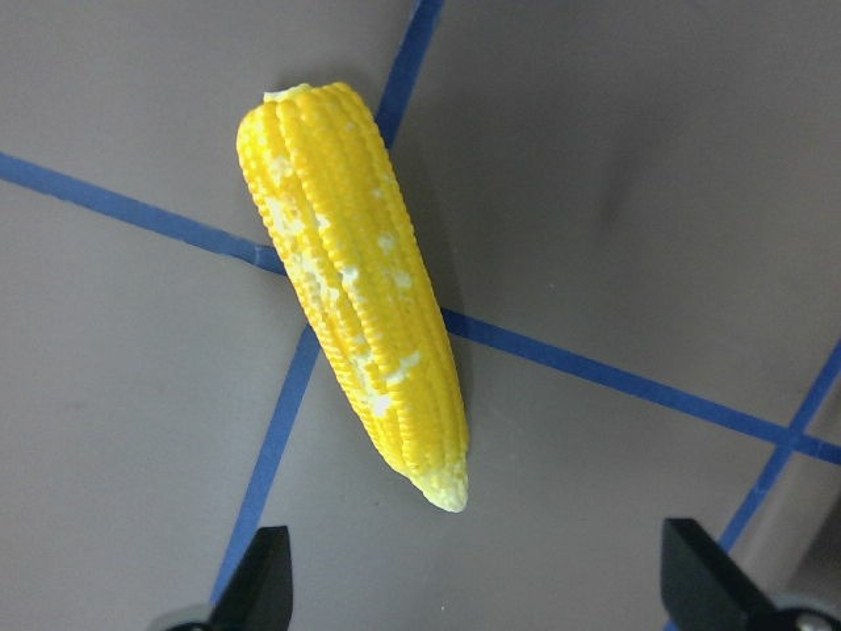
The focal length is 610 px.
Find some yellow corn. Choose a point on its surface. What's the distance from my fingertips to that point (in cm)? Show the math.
Where the fingertips would meet: pixel (471, 536), depth ≈ 16.0 cm
Yellow corn: pixel (313, 158), depth ≈ 19.8 cm
Ahead = object depth − fingertip depth = 19.8 − 16.0 = 3.8 cm
Right of the fingertips ≈ -4.8 cm
Down from the fingertips ≈ -10.9 cm
Total distance = √(ahead² + right² + down²) = √(3.8² + (-4.8)² + (-10.9)²) = 12.5 cm
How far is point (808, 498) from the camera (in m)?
0.32
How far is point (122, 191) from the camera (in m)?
0.24
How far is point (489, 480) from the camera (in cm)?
29.9
